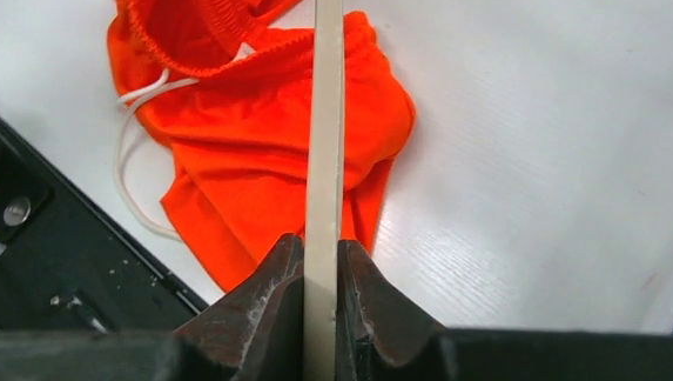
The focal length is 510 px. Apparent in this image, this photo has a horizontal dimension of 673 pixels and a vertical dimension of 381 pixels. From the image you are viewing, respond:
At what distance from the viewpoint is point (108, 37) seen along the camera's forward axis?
0.517 metres

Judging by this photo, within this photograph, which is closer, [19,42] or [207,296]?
[207,296]

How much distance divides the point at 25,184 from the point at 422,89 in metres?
0.401

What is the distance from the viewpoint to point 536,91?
0.431 m

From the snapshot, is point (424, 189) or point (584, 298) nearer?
point (584, 298)

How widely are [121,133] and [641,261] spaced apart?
0.474m

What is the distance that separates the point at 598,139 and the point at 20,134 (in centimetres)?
56.7

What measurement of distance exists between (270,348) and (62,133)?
0.540 metres

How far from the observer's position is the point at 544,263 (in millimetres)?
385

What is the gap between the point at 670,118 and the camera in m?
0.400

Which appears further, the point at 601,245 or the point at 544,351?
the point at 601,245

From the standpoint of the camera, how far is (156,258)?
453mm

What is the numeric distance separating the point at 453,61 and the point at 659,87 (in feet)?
0.545

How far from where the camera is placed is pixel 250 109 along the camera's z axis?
448mm

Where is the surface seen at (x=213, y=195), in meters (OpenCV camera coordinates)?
(-0.102, 0.004, 0.417)

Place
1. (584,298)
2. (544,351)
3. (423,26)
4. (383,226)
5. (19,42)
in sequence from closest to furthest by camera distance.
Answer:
1. (544,351)
2. (584,298)
3. (383,226)
4. (423,26)
5. (19,42)

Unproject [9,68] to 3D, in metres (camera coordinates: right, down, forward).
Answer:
(-0.379, -0.141, 0.574)

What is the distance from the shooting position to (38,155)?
1.708 ft

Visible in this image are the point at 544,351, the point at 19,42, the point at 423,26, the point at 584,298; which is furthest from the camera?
the point at 19,42

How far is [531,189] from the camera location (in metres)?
0.405

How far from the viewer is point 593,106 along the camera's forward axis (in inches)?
16.39

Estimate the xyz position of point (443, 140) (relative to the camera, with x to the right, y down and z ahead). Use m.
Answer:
(0.091, -0.043, 0.434)

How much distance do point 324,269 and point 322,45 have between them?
0.057 metres
